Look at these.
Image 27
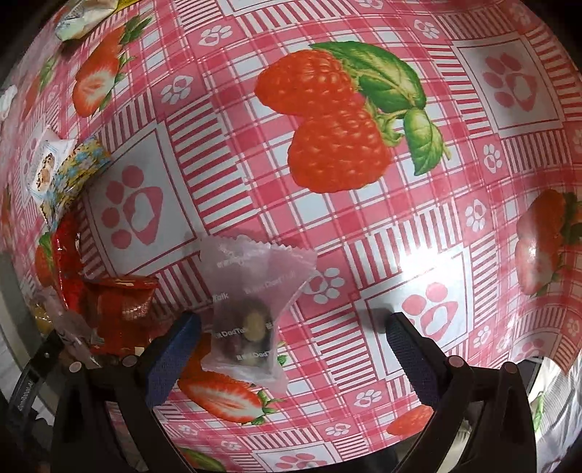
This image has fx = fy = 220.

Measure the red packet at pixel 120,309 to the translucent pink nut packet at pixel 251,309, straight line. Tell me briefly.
80 mm or so.
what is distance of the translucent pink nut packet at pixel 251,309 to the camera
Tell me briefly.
Around 96 mm.
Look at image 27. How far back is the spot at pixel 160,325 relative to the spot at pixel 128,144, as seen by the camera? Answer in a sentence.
The spot at pixel 160,325 sits 22 mm further back.
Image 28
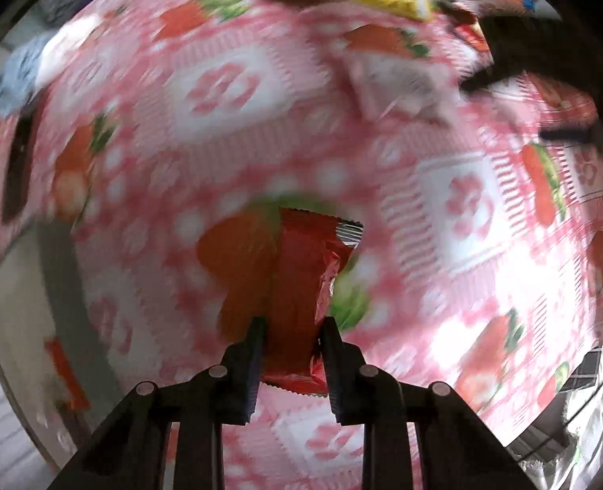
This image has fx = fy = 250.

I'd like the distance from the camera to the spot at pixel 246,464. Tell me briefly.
Roughly 120 mm from the viewpoint.
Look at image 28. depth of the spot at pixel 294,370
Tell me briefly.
Around 107 mm.
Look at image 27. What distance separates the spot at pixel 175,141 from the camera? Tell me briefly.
Maybe 88 mm.
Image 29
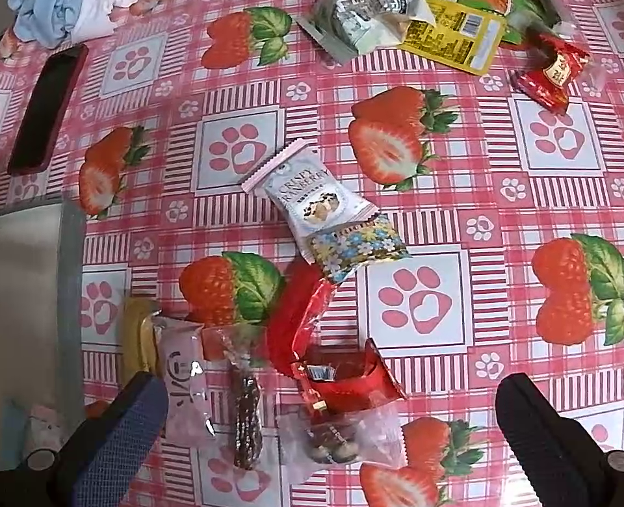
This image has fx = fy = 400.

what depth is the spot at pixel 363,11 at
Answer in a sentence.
I'd say 276 mm.
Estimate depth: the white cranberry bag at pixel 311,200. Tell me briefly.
266 mm.
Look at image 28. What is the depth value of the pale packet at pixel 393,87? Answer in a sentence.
It's 127 mm away.
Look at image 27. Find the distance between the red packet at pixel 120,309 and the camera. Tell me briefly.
About 98 mm.
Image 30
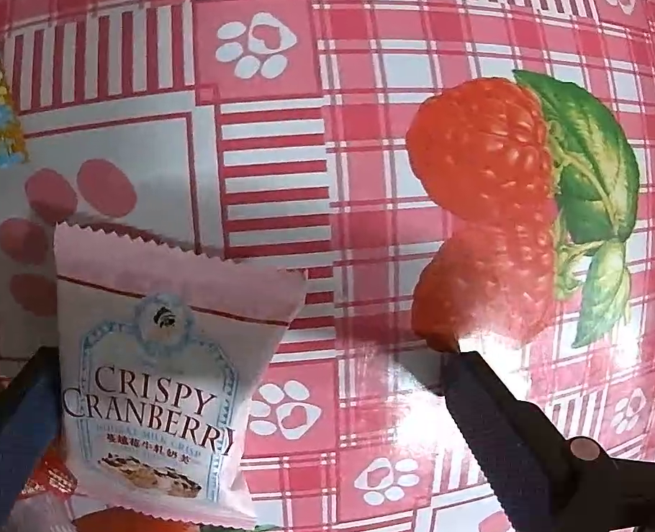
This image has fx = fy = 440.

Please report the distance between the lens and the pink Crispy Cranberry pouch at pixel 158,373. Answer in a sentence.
The camera is 95 mm from the pink Crispy Cranberry pouch at pixel 158,373.
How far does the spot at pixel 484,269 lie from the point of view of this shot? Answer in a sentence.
Its depth is about 117 mm.
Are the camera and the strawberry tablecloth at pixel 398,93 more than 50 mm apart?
Yes.
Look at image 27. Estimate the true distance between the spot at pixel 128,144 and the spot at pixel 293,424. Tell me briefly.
Close to 213 mm.
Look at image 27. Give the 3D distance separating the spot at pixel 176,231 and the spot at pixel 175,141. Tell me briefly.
Roughly 44 mm.
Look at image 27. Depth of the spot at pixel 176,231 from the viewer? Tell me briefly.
Maybe 98 mm.
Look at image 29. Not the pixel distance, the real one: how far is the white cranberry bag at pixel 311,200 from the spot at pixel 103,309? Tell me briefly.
Roughly 199 mm.
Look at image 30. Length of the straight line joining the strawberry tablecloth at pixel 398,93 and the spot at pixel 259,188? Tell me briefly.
About 42 mm apart.
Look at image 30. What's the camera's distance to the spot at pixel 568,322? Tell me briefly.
124 mm from the camera.
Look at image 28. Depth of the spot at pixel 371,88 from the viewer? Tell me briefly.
Close to 127 mm.
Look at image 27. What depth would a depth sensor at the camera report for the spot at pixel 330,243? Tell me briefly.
99 mm, roughly.
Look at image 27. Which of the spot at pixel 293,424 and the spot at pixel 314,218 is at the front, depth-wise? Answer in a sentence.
The spot at pixel 314,218 is closer to the camera.
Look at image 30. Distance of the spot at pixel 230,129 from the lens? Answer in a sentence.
It's 101 mm away.
